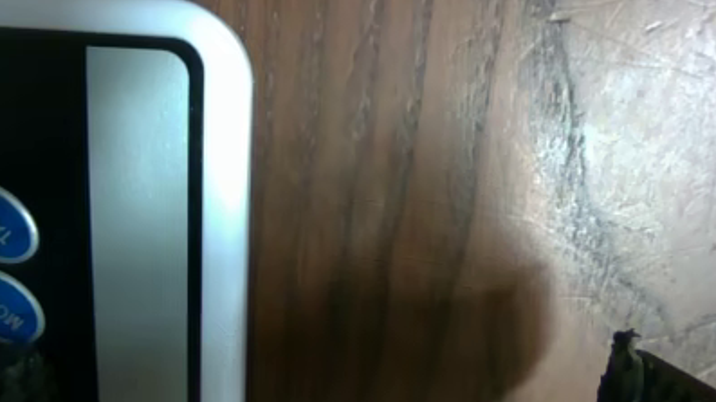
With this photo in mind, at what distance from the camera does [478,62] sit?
0.101 metres

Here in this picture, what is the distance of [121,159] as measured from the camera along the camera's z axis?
0.086 metres

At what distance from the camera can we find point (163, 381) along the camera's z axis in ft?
0.315

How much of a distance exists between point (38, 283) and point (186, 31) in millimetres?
45

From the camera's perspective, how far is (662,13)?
0.331 ft

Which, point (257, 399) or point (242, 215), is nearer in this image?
point (242, 215)

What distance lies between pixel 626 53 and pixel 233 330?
0.270 feet

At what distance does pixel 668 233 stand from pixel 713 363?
0.029 m

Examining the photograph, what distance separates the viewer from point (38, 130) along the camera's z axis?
83 millimetres

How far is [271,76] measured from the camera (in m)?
0.100

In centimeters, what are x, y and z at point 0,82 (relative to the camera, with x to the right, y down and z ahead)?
(-5.1, -1.7, 8.0)

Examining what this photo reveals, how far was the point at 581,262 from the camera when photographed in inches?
4.38

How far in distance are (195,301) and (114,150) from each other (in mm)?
27

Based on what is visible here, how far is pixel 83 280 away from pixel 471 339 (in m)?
0.070

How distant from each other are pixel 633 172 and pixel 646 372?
0.124 ft

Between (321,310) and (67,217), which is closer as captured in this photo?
(67,217)

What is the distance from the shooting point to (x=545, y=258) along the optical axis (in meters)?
0.111

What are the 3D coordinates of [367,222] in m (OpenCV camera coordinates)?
(0.001, 0.004, 0.107)

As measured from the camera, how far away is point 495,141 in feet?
0.344

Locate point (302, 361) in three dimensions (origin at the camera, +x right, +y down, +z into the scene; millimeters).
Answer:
(-11, 31, 113)

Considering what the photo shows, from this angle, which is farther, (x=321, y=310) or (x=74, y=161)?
(x=321, y=310)
